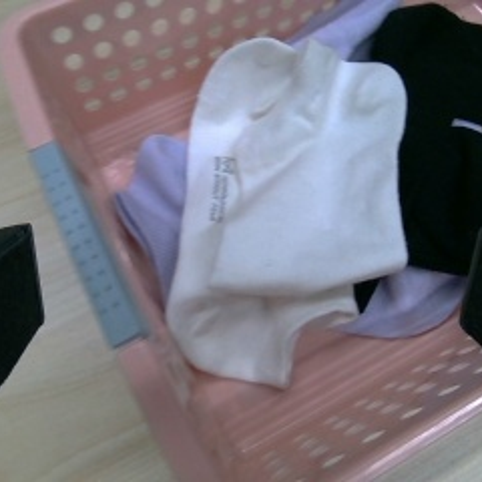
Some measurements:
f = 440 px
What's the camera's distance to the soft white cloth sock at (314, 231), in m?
Approx. 0.194 metres

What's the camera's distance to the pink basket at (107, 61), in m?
Approx. 0.215 metres

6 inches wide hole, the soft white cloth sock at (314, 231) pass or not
Yes

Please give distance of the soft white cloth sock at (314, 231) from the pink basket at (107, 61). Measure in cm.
Approx. 13.1 centimetres

